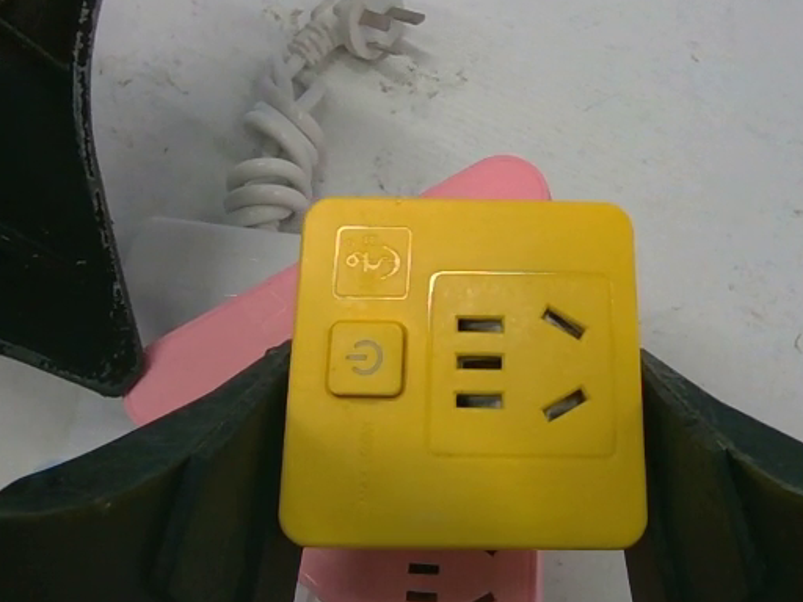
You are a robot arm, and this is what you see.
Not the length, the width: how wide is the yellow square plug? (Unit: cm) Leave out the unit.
5.6

